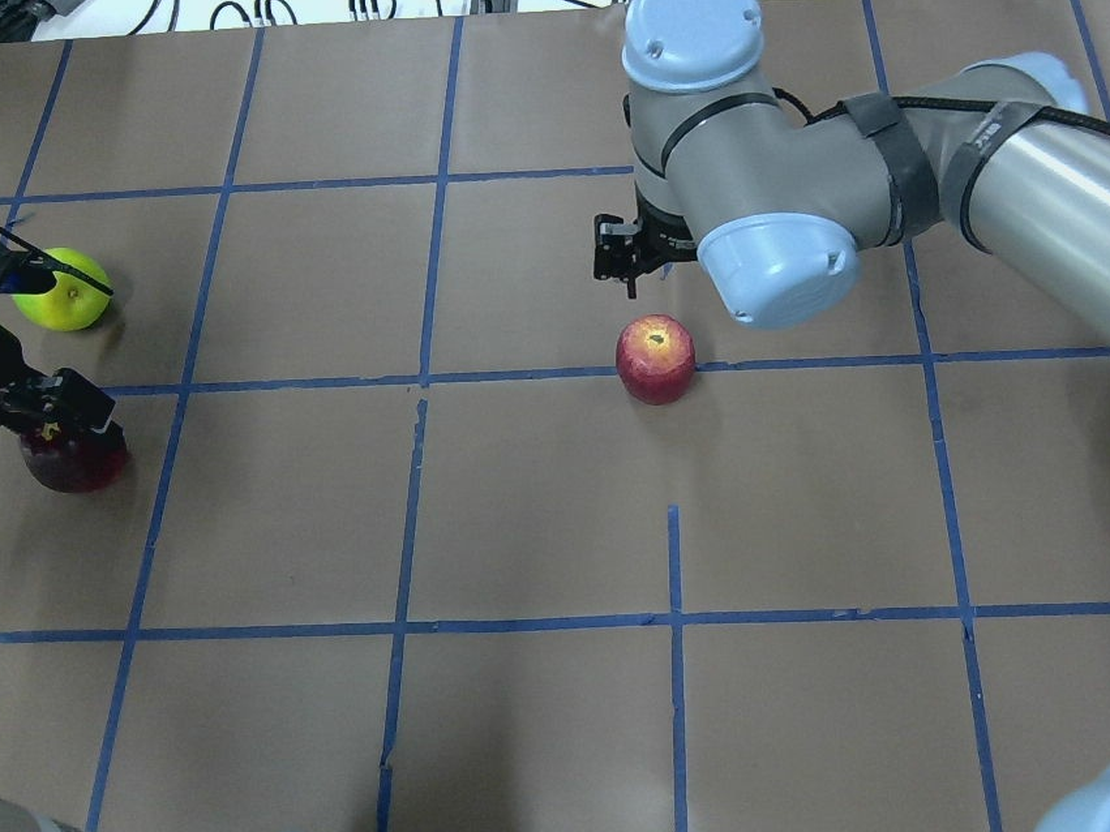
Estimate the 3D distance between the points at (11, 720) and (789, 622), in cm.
66.9
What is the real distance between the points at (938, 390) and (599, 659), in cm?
39.9
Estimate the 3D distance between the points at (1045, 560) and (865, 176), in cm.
47.1
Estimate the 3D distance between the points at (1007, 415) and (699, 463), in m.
0.289
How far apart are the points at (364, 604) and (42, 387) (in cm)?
31.6
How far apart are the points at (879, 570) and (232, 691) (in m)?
0.566
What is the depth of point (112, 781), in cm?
75.4
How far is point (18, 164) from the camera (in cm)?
103.9
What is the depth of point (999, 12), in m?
1.045
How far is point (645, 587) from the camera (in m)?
0.798
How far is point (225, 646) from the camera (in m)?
0.799
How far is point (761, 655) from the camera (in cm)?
76.9
